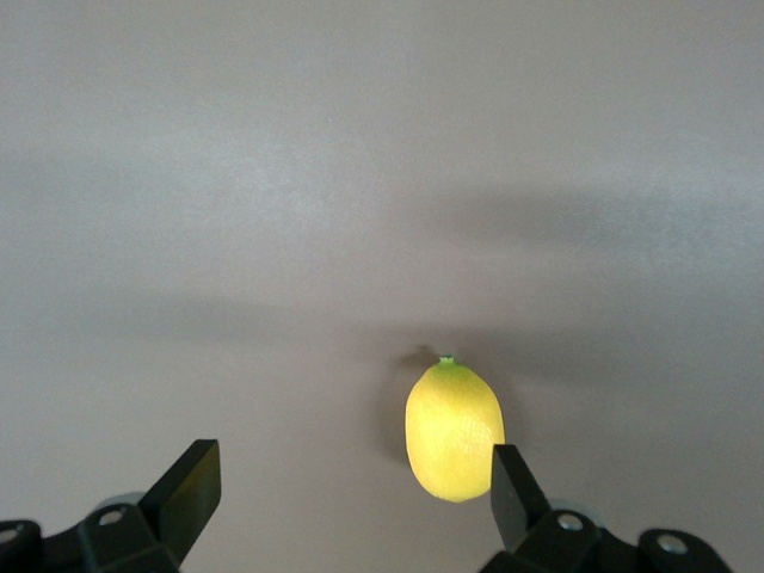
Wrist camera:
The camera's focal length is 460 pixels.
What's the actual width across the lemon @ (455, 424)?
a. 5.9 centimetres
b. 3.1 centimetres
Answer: a
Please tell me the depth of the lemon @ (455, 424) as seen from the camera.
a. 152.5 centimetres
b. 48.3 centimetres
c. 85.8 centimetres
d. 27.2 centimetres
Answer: d
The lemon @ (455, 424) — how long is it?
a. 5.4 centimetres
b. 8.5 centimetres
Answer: b
